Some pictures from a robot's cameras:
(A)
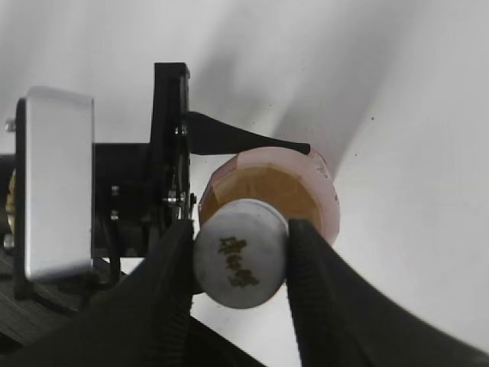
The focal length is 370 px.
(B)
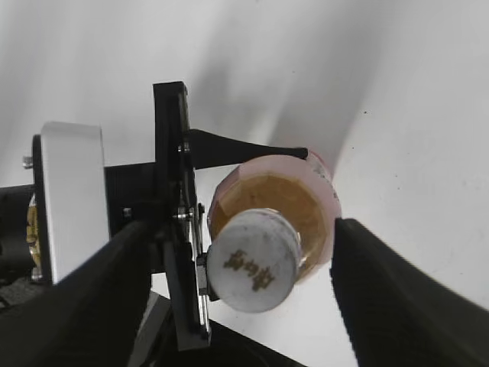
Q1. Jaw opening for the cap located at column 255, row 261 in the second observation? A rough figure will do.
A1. Close to 28 millimeters.

